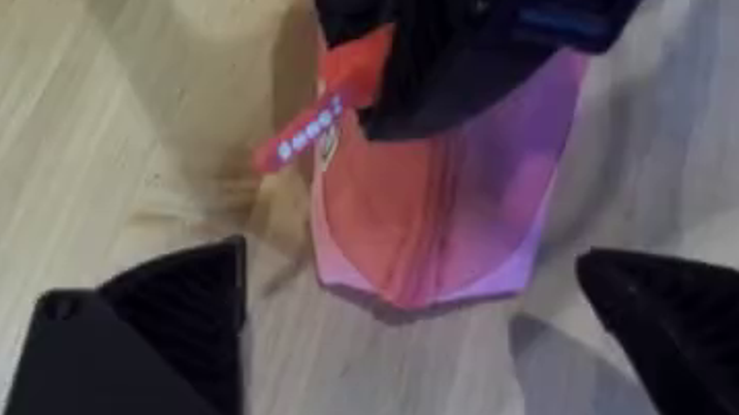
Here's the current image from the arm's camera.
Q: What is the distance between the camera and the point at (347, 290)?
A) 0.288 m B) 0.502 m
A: A
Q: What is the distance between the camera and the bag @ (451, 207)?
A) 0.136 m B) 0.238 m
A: B
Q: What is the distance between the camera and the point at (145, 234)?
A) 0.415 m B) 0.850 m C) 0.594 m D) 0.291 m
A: D
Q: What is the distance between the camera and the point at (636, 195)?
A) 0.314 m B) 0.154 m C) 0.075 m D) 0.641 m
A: A
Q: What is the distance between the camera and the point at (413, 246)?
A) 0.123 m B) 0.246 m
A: B
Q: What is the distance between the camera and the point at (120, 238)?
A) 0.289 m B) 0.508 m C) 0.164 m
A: A
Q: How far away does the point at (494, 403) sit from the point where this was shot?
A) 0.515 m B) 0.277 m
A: B
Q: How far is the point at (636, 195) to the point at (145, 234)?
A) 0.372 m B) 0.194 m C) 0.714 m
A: B
